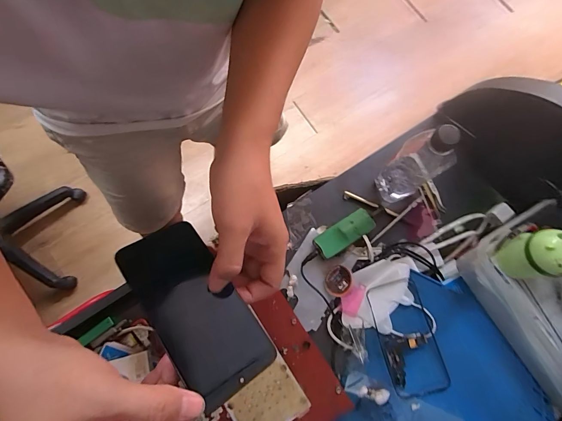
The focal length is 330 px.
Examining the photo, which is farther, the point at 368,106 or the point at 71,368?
the point at 368,106

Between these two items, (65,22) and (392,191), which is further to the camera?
(392,191)

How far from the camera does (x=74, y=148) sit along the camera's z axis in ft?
1.729

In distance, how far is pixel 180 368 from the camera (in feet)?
0.853

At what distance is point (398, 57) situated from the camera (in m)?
1.614

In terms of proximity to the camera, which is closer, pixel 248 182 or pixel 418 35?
pixel 248 182

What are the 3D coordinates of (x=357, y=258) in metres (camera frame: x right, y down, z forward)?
(0.125, 0.079, 0.533)

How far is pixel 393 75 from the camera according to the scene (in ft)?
5.247

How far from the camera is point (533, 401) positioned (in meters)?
0.407

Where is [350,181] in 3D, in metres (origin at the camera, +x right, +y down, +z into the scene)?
(0.123, -0.051, 0.572)

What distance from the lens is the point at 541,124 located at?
1.597ft

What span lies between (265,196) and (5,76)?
0.815ft

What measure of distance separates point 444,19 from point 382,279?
168.3 centimetres

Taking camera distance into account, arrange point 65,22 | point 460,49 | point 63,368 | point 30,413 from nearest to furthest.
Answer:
point 30,413 < point 63,368 < point 65,22 < point 460,49

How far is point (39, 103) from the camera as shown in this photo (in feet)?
1.129

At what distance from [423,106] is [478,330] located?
1344mm

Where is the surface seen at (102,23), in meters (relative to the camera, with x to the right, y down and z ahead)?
(-0.157, -0.164, 0.287)

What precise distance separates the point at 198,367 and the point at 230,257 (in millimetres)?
92

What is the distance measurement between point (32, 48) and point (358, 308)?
0.480 meters

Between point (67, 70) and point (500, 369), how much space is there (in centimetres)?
60.8

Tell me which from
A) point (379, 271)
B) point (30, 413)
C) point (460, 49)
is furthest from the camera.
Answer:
point (460, 49)

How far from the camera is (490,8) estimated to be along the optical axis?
1.574m

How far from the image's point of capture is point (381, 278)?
1.593 feet
